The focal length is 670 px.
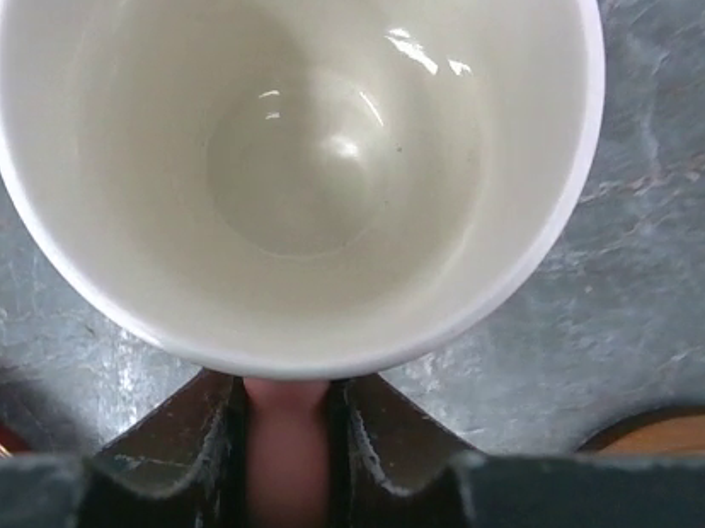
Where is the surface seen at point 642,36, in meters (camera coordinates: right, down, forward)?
(0.097, -0.076, 0.231)

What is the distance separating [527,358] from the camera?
0.766ft

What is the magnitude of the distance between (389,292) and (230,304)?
0.027 metres

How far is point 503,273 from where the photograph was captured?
9.0cm

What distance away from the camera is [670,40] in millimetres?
231

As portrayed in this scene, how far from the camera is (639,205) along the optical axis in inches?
9.15

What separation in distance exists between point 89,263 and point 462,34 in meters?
0.072

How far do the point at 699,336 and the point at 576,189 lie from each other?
173 millimetres

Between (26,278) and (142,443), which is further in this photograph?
(26,278)

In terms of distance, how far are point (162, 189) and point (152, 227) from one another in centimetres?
1.6

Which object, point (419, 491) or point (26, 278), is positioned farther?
point (26, 278)

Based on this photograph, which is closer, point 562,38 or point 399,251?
point 562,38

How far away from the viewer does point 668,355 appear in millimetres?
234

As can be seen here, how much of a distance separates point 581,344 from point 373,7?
149 mm

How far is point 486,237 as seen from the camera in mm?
104

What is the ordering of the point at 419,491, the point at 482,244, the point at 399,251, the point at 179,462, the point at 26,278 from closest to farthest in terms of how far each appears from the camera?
the point at 419,491, the point at 179,462, the point at 482,244, the point at 399,251, the point at 26,278

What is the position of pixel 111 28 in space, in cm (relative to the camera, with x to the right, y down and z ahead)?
(-4.0, -3.9, 10.6)

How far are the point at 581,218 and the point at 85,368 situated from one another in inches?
7.08

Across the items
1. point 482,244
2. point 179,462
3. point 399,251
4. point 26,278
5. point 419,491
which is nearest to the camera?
point 419,491

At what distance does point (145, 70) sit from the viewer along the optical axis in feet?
0.396

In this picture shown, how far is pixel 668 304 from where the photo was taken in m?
0.234

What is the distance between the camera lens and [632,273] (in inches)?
9.18

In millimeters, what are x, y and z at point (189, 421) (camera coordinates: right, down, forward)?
(-22, 21, 89)
